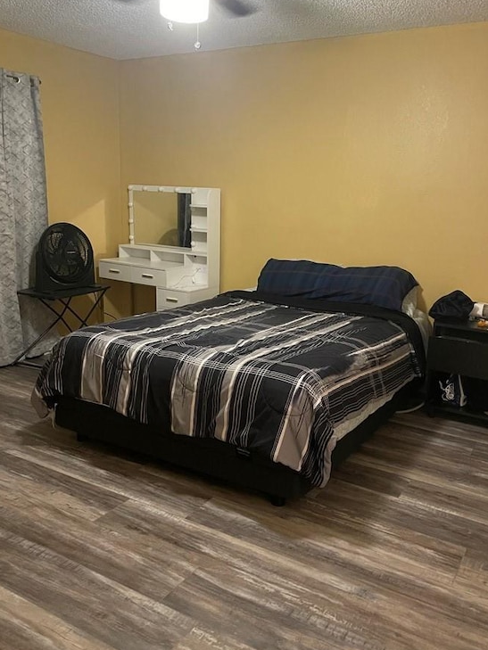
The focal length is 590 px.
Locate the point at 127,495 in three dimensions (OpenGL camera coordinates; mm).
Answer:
(-535, -781, -2691)

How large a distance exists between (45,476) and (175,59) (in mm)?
3587

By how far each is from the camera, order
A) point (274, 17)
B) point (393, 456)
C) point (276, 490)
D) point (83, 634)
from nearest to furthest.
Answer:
point (83, 634)
point (276, 490)
point (393, 456)
point (274, 17)

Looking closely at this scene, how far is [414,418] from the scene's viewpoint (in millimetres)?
3681

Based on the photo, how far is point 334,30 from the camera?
393cm

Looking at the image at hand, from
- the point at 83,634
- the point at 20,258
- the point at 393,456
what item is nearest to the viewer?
the point at 83,634

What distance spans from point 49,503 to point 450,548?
171 centimetres

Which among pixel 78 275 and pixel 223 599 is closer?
pixel 223 599

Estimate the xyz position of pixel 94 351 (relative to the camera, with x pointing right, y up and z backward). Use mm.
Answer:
(-764, -137, -3002)

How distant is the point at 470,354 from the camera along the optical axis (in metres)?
3.42

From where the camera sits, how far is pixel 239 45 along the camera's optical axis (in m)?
4.43

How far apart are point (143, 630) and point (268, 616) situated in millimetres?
409

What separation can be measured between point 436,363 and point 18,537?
2471 mm

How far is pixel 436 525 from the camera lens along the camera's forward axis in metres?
2.49

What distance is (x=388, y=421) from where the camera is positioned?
3605mm

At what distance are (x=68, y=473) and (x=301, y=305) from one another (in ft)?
6.23

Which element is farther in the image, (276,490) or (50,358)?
(50,358)

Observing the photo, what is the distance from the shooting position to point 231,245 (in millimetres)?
4874

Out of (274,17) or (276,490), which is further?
(274,17)

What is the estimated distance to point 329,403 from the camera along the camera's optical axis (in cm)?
258

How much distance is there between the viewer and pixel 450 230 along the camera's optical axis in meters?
3.89

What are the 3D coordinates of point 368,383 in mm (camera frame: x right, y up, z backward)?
(625, -296, -2933)

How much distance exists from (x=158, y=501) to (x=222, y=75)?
342cm
